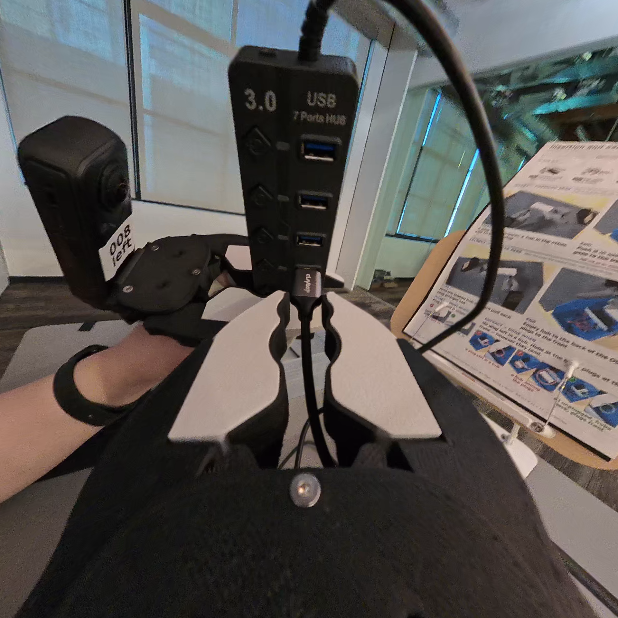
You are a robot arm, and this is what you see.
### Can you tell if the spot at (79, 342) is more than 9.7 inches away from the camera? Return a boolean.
true

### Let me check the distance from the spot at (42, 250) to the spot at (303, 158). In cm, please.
roughly 293.8 centimetres

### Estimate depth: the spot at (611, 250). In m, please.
roughly 0.329 metres

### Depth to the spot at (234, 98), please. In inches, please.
roughly 3.6 inches

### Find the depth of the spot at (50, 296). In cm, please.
roughly 200.7 centimetres

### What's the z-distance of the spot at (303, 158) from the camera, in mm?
roughly 105 millimetres

